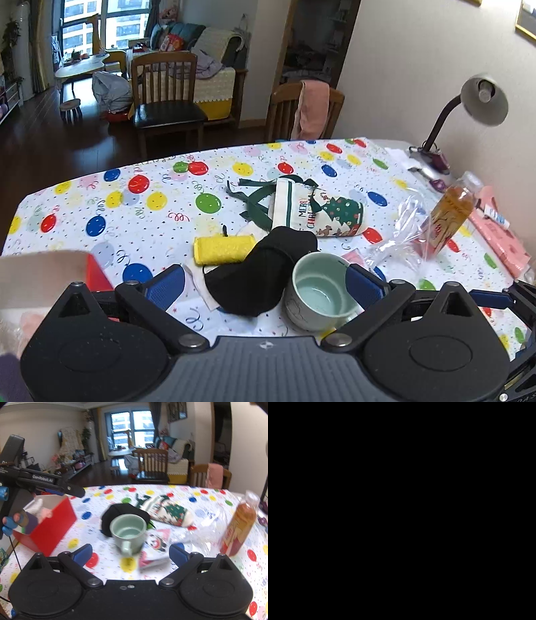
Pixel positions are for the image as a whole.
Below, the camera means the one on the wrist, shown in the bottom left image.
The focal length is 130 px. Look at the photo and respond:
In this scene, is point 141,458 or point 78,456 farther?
point 78,456

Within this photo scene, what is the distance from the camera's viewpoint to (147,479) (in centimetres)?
150.5

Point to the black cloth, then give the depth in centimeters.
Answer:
(115, 511), 33.6 centimeters

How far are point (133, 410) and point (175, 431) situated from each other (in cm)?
219.8

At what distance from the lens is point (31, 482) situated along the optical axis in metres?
0.13

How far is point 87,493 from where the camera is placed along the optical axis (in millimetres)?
635

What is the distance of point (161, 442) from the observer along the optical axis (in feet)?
10.51

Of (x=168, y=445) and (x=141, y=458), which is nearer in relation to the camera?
(x=141, y=458)

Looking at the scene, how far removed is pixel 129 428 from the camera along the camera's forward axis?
3953mm

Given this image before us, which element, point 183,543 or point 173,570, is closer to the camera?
point 173,570

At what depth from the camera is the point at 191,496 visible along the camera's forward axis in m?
0.52

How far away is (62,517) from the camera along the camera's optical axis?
1.237 feet

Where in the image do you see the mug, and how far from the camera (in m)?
(128, 531), 0.345 m

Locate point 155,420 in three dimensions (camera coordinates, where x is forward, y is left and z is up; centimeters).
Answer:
(345.4, -87.0, 342.4)

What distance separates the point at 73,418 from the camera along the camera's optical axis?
2.78 meters

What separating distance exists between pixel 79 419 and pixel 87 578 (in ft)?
16.11

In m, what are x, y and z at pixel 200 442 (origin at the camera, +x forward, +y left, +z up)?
(1.497, -1.083, 1.156)

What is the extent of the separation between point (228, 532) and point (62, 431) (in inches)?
153.08

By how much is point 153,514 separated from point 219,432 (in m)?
4.83

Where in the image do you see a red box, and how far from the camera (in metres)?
(49, 526), 0.318 metres
